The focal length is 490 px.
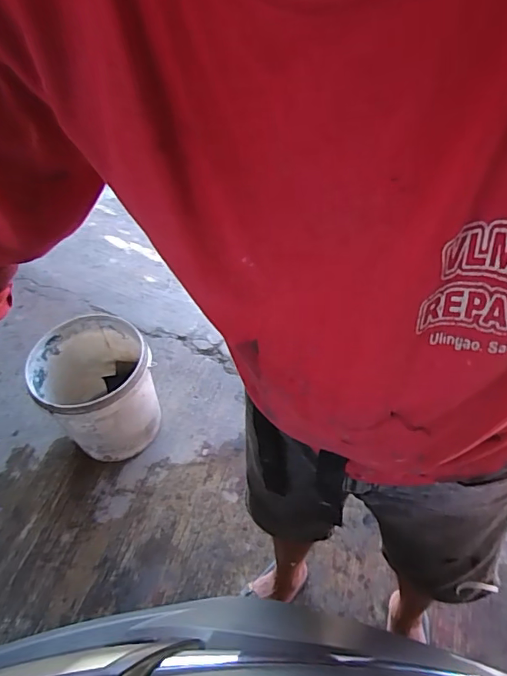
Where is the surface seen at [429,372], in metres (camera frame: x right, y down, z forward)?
(0.098, 0.020, 0.268)

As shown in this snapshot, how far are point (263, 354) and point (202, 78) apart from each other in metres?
0.17

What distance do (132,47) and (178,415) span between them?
1311 millimetres

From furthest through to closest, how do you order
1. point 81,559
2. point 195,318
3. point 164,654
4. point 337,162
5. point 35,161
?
point 195,318, point 81,559, point 164,654, point 35,161, point 337,162

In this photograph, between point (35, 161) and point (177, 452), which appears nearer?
point (35, 161)

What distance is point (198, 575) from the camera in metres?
1.16

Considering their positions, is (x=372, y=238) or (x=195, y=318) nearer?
(x=372, y=238)

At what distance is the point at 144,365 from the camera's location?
1.23 meters

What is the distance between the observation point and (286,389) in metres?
0.34

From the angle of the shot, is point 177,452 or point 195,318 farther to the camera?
point 195,318

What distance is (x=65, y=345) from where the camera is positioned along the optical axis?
1340 mm

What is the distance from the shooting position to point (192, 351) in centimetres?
163.0

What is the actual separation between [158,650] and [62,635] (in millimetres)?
166

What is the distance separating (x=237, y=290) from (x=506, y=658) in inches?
46.68

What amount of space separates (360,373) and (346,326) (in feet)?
0.11

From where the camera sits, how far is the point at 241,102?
8.30 inches

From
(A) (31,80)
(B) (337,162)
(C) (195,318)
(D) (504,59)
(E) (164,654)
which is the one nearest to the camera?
(D) (504,59)

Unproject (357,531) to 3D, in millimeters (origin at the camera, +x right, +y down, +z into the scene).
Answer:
(267, 497, 1219)

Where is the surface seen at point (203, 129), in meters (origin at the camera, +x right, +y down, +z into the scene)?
(-0.022, -0.094, 0.230)

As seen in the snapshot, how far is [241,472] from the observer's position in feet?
4.41

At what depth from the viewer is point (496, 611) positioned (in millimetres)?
1095

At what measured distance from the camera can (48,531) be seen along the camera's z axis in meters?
1.26

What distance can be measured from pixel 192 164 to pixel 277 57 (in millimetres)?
72
